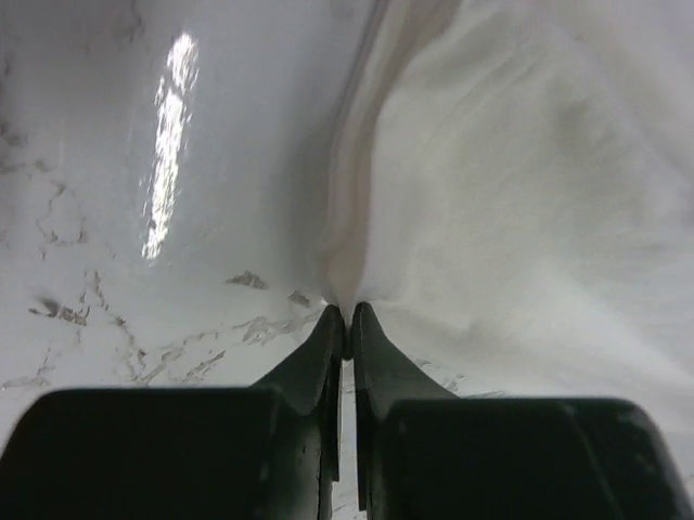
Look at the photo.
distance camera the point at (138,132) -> Roughly 4.8 in.
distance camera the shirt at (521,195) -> Roughly 6.0 in.
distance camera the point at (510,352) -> Roughly 7.4 in.
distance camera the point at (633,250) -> Roughly 6.6 in.
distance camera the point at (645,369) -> Roughly 8.3 in.
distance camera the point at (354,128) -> Roughly 5.1 in.
